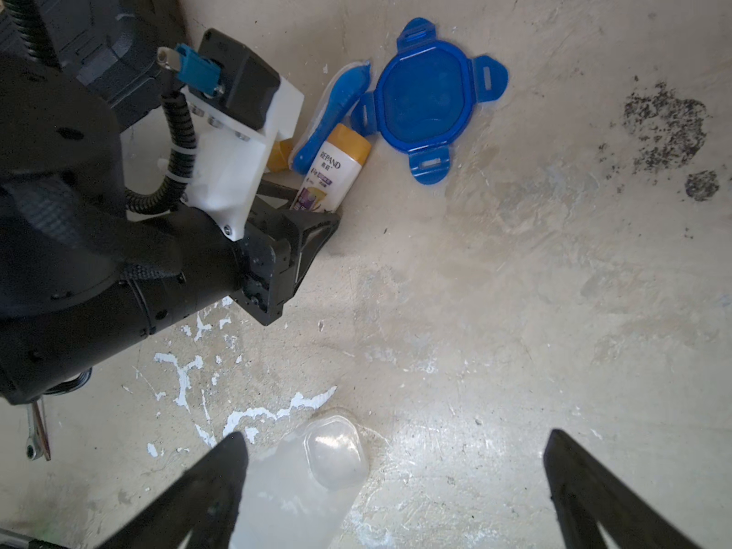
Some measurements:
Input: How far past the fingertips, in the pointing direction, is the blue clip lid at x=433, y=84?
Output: Around 23.0 centimetres.
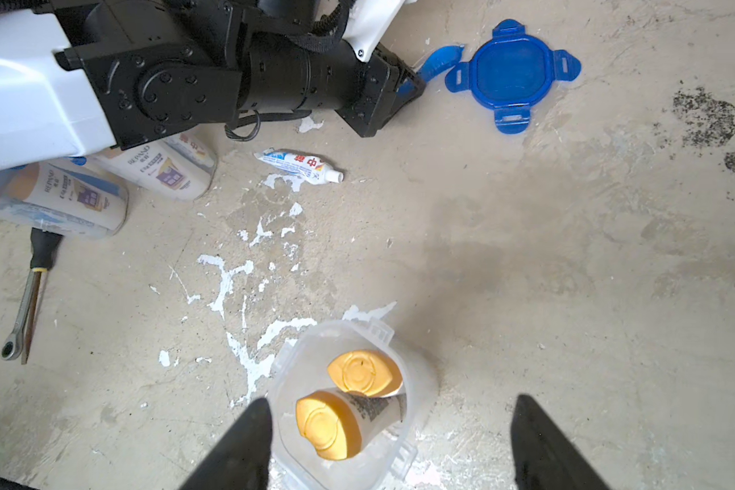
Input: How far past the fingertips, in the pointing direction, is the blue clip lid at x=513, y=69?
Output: Around 34.7 centimetres.
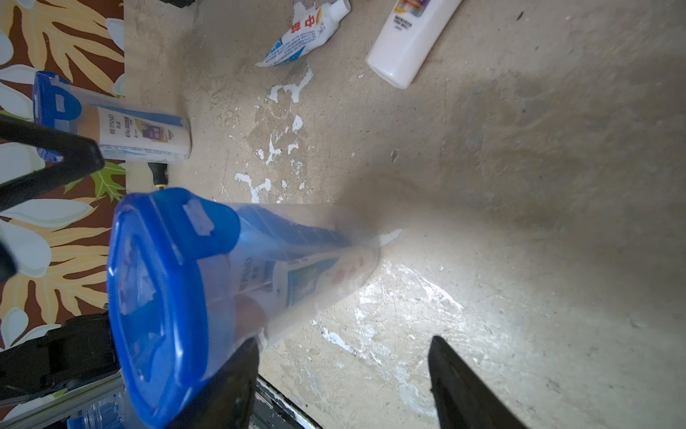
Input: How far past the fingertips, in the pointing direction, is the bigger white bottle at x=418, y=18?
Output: Around 11.8 centimetres.
